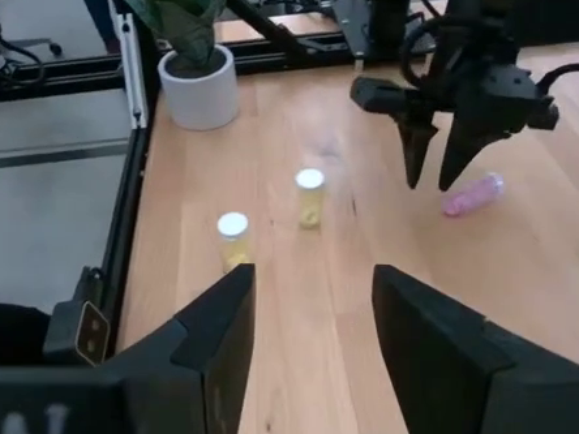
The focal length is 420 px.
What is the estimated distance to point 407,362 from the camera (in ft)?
0.279

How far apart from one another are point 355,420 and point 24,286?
4.682ft

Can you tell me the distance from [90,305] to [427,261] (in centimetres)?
30.2

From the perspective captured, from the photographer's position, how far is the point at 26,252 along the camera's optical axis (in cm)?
147.7

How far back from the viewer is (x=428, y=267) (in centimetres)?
40.3

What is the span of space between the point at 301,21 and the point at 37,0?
3129 millimetres

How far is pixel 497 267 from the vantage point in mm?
400

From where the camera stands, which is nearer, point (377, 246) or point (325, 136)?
point (377, 246)

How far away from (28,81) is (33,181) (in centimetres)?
128.4

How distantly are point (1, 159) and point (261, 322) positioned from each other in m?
1.958

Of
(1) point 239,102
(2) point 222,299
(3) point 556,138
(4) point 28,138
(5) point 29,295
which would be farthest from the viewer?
(4) point 28,138

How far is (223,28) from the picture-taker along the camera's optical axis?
2.417 feet

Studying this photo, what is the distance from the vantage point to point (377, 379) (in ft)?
1.099

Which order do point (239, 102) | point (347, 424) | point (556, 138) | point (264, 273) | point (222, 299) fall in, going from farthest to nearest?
point (239, 102) > point (556, 138) > point (264, 273) > point (347, 424) > point (222, 299)

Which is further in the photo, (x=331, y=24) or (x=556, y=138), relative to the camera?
(x=331, y=24)

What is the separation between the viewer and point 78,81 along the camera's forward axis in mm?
635

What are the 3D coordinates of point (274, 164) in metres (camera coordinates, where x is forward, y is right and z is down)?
(0.509, -0.019, -0.063)

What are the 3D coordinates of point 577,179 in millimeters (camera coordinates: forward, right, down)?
(471, 314, -41)

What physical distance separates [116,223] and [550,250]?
17.29 inches

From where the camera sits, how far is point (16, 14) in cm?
280.9

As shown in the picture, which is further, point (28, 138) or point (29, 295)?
point (28, 138)

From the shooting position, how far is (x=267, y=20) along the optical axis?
546mm

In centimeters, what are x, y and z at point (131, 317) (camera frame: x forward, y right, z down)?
(38.2, -14.6, 9.2)
